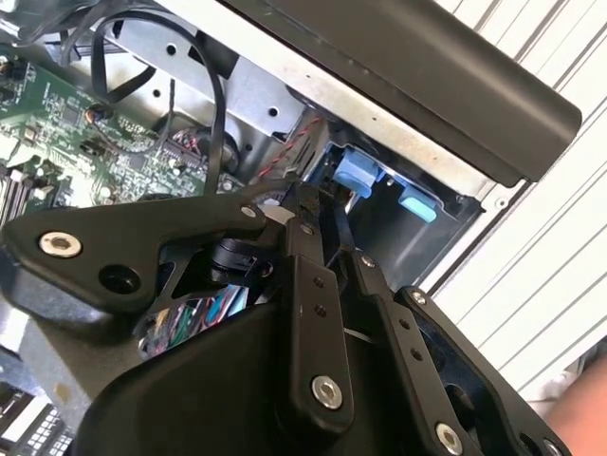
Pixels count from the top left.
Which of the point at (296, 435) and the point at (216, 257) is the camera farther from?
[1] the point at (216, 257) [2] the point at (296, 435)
1

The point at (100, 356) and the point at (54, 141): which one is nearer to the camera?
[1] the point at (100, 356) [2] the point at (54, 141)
1

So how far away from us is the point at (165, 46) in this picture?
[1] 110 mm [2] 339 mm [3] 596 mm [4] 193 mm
4

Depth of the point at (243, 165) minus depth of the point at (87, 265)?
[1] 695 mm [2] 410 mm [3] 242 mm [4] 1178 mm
3

